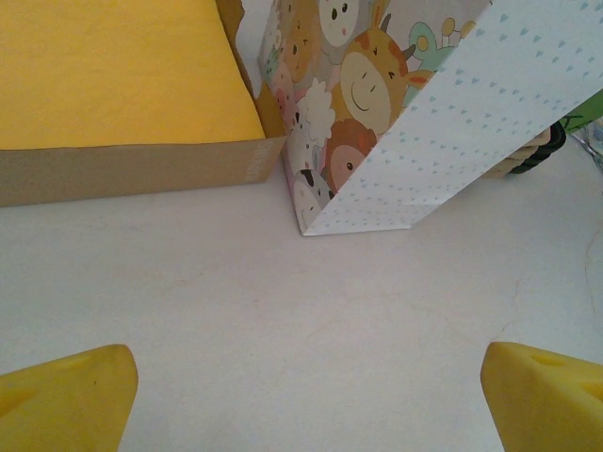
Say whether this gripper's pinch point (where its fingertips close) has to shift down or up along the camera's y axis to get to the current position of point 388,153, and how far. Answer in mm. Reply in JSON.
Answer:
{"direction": "up", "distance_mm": 78}

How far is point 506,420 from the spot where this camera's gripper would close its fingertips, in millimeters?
47

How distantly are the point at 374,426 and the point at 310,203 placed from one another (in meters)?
0.161

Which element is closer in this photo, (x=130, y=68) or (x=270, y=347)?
(x=270, y=347)

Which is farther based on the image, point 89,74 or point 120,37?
point 120,37

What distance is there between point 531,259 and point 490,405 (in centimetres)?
35.8

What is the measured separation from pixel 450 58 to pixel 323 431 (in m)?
0.225

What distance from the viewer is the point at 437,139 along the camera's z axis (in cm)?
21.6

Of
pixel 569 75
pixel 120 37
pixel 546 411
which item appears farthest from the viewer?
pixel 120 37

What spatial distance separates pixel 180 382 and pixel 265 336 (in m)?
0.060

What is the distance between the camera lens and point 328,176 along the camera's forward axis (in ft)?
0.830

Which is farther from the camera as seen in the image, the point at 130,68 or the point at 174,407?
the point at 130,68

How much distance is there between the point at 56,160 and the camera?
0.205 meters

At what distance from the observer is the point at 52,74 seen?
264 mm

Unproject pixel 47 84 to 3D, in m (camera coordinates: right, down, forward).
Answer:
(-0.180, -0.100, 0.259)

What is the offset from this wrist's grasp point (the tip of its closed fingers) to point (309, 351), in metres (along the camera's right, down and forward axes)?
(0.004, 0.053, 0.164)

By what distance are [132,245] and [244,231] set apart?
79 mm

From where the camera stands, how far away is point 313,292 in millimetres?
280

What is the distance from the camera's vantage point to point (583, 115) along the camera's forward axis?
1.629 ft

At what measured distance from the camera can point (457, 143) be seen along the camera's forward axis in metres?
0.223

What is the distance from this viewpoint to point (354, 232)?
32.1cm

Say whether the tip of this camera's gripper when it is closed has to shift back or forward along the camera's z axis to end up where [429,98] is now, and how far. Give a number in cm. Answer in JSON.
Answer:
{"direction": "forward", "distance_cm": 9.0}

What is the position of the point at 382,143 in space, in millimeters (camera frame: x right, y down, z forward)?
(45, -47, 211)

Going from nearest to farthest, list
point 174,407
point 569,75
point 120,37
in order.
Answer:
point 569,75 < point 174,407 < point 120,37

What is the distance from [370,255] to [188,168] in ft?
0.534

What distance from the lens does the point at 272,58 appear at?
0.327 m

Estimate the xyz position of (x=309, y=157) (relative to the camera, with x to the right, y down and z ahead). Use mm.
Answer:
(5, -49, 269)
